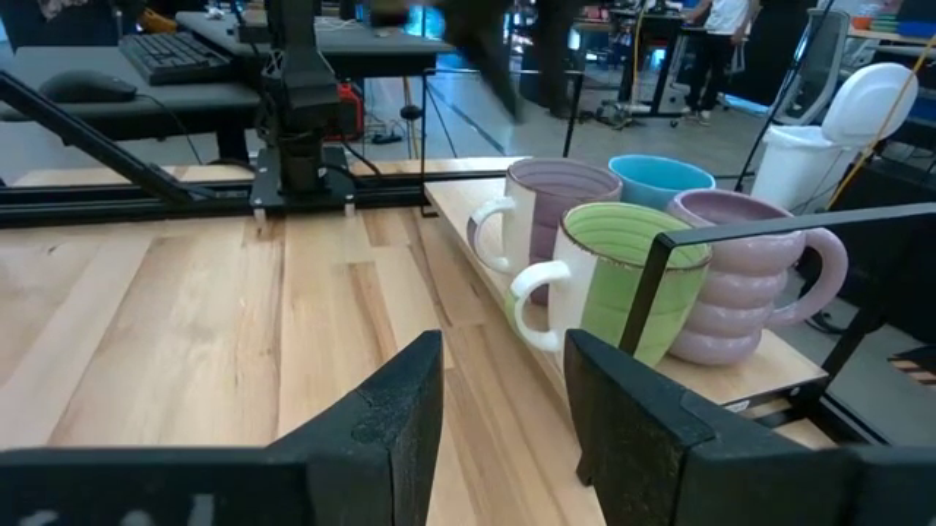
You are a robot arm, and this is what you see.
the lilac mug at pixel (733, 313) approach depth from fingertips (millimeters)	180
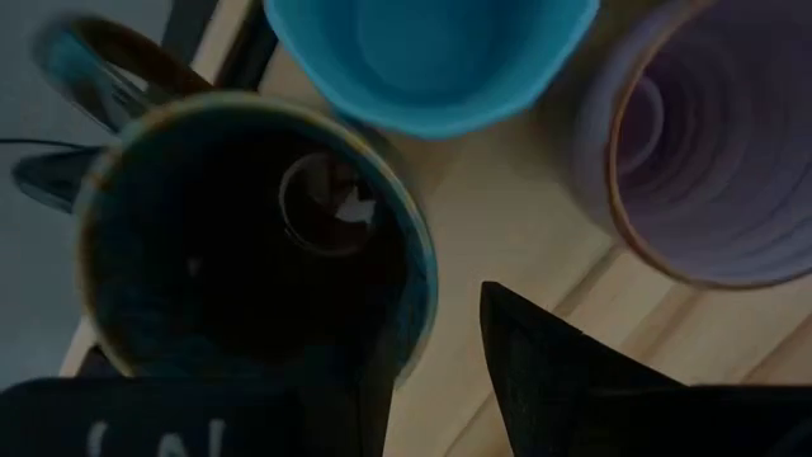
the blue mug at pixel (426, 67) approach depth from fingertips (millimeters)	115
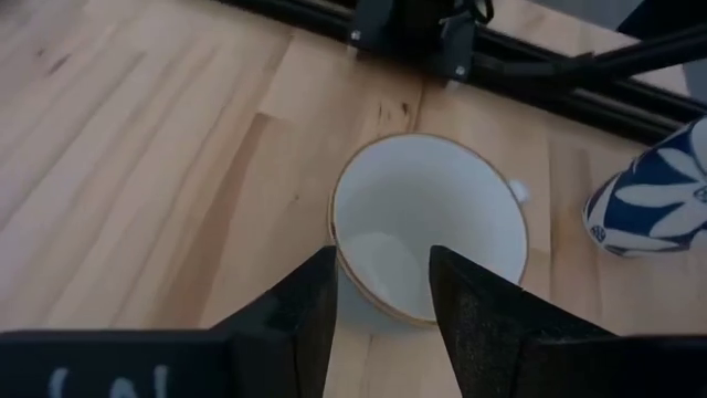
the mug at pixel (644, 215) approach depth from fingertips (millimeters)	149
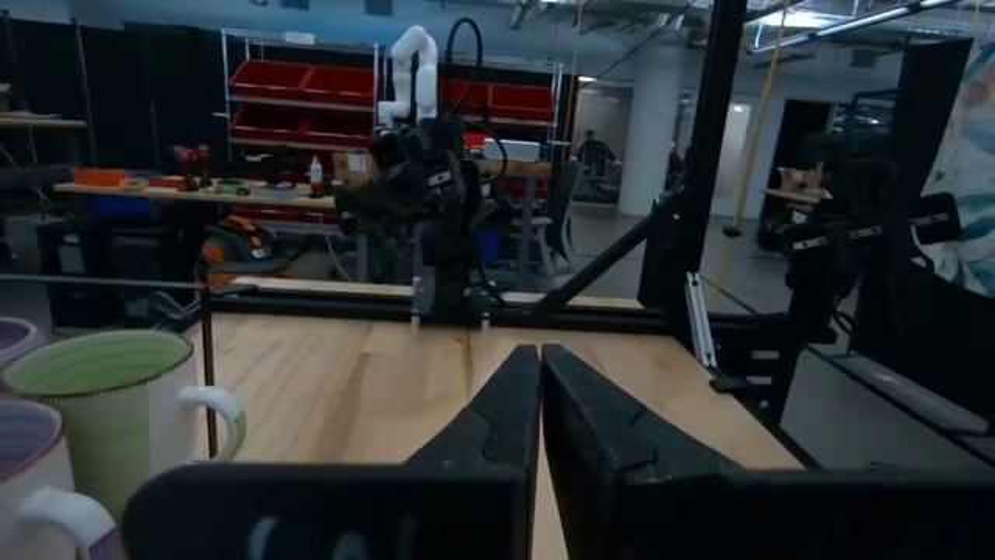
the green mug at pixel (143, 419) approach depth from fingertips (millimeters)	131
